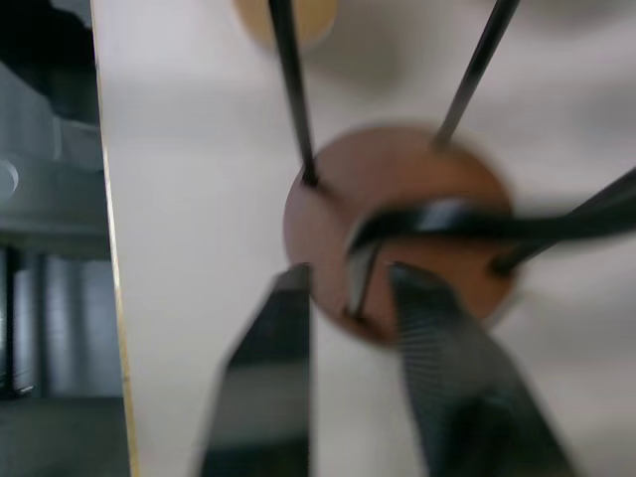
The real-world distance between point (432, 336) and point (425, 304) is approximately 0.8 cm.
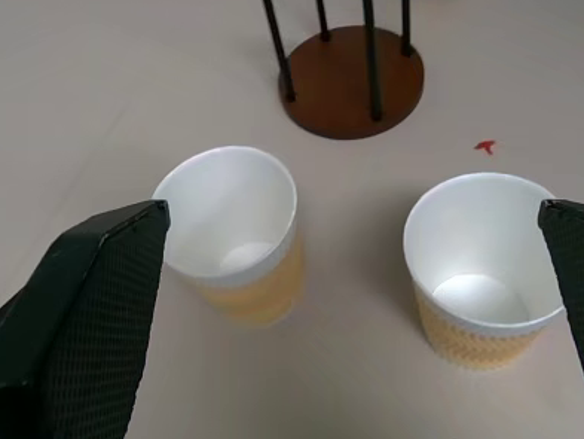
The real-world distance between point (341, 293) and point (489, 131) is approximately 14.3 cm.
